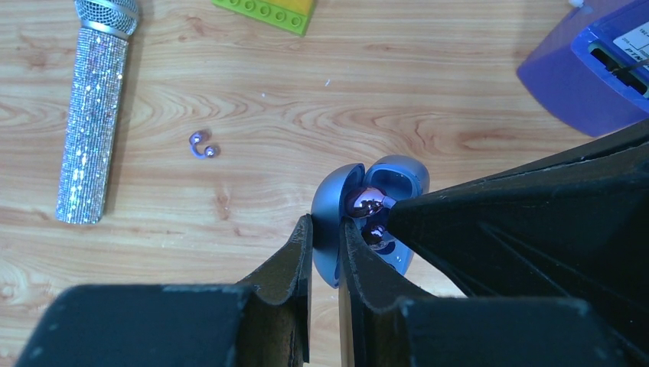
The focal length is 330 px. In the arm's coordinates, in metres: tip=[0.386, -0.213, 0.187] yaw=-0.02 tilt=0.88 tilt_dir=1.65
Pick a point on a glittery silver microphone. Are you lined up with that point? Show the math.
Glittery silver microphone: at (109, 17)
Going straight down, the gripper lands at: (348, 201)
Gap right in the picture: about -0.216 m
Gap up in the picture: about 0.166 m
Picture right, in the arm's axes = (cos(yaw), sin(yaw)) = (cos(-0.02), sin(-0.02)) = (1.000, -0.020)
Picture up, in the arm's axes = (-sin(yaw), cos(yaw)) = (0.020, 1.000)
Move = gap right * picture right + gap up * picture up = -0.216 * (1.000, -0.020) + 0.166 * (0.020, 1.000) = (-0.213, 0.170) m
Goal = tip + move = (0.386, -0.213) + (-0.213, 0.170) = (0.173, -0.043) m
Length of the move = sqrt((-0.213)^2 + 0.170^2) = 0.273 m
Lined up (within 0.02 m)? 0.273 >= 0.02, so no
